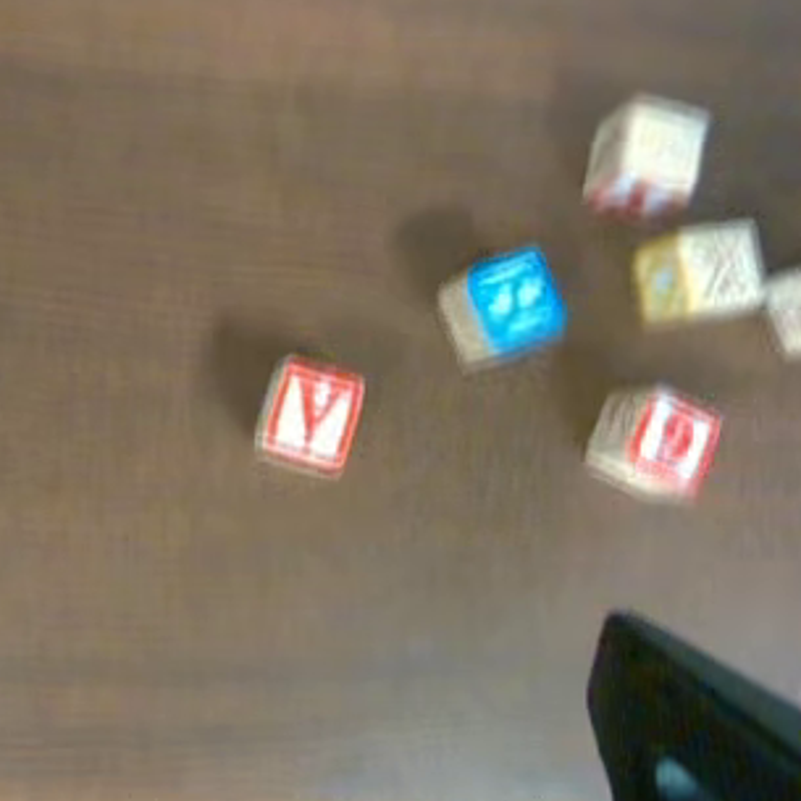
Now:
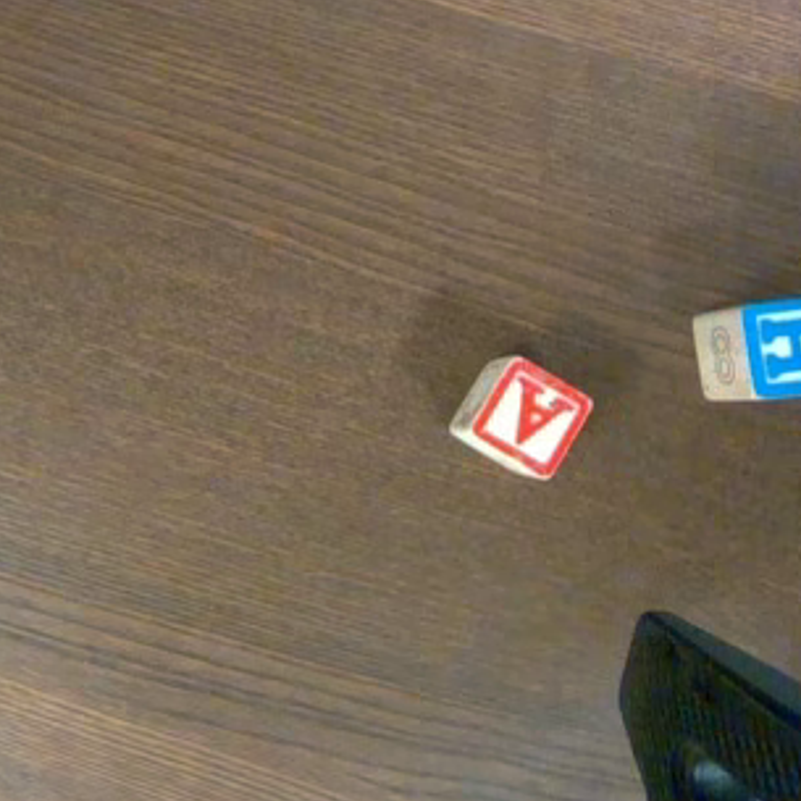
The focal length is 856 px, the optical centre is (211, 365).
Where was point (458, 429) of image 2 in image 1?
[260, 438]
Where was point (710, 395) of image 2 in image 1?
[464, 353]
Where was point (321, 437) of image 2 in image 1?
[142, 477]
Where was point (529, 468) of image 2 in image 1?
[325, 457]
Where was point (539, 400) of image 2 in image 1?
[317, 392]
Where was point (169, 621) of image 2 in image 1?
[42, 685]
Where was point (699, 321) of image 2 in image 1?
[442, 293]
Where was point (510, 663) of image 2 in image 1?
[358, 635]
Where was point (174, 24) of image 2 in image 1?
out of view
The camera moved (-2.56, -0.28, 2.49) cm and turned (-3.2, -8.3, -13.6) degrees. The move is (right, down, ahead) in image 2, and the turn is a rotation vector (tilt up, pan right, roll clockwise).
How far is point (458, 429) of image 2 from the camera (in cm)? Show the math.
Match in image 1: (260, 438)
Lens distortion: small
With the camera's turn undone = (260, 438) rotated by (3.2, 8.3, 13.6) degrees = (371, 416)
Disparity in x = 371 - 458 = -87 px
Pixels from centre = 371 - 211 = 160 px
Depth = (focal length × move right - pixels from centre × move ahead) / disparity = (856 × (-2.56) - 160 × 2.49) / (-87) = (-2191.36 - 398.4) / (-87) = -2589.76 / (-87) = 29.8 cm
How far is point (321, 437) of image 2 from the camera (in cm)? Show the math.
Match in image 1: (142, 477)
Lens distortion: small
With the camera's turn undone = (142, 477) rotated by (3.2, 8.3, 13.6) degrees = (247, 424)
Disparity in x = 247 - 321 = -74 px
Pixels from centre = 247 - 211 = 36 px
Depth = (focal length × move right - pixels from centre × move ahead) / disparity = (856 × (-2.56) - 36 × 2.49) / (-74) = (-2191.36 - 89.64) / (-74) = -2281 / (-74) = 30.8 cm
